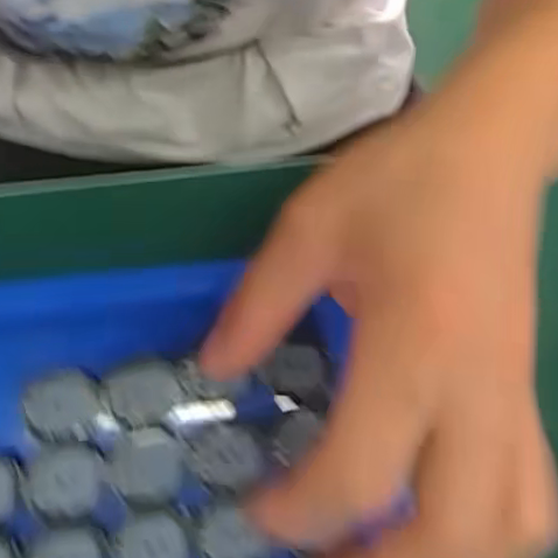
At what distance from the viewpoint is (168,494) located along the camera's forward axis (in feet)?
0.84

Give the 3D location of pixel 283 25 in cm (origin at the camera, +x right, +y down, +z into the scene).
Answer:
(0.2, -12.9, 31.6)

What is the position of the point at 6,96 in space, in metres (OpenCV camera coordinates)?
(-0.167, -0.112, 0.375)

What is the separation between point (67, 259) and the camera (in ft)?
0.99

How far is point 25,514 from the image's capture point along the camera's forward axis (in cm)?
24.6

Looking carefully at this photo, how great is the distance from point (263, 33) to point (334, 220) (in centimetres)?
17.2

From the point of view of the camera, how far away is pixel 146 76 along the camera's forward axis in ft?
1.22

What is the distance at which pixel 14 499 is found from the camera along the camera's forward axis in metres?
0.25

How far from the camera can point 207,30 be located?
309 mm

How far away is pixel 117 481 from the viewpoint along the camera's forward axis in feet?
0.83

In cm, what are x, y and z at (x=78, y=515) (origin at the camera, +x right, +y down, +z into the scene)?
(-7.3, 8.2, 24.9)

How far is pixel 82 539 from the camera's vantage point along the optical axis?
24.8 cm

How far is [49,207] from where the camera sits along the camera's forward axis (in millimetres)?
296
